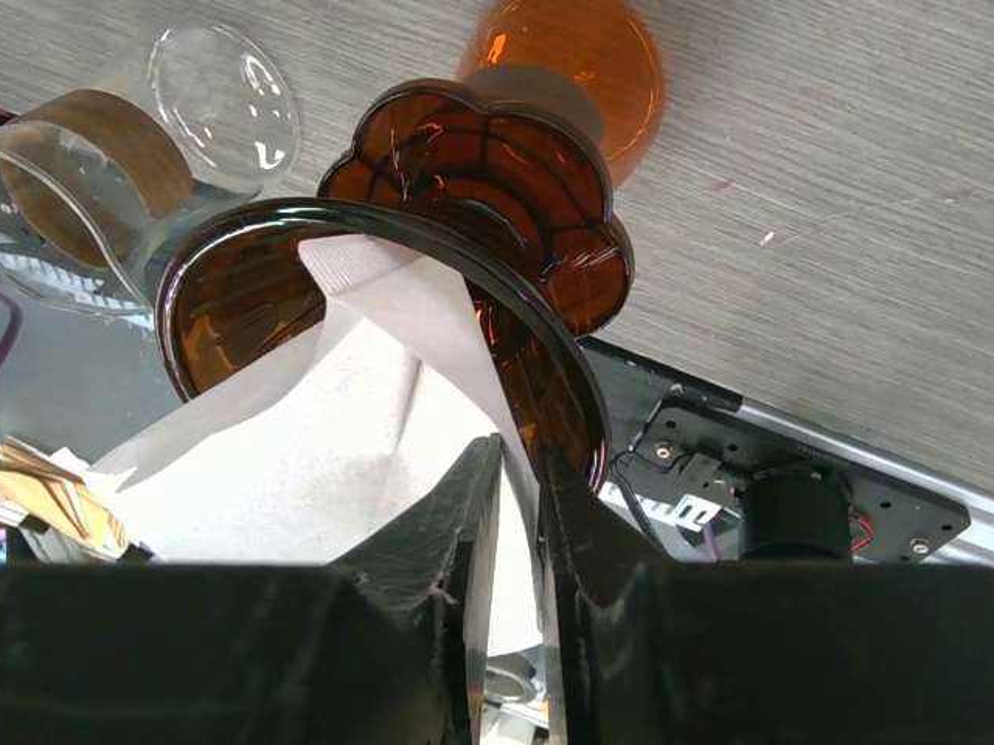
Query: Which way to the amber vessel at (x=604, y=61) from the tool tip, left or right?
Result: Right.
Query: How far is the amber vessel at (x=604, y=61) in front of your fingers, counting only the direction they point?
Result: 19.8 cm.
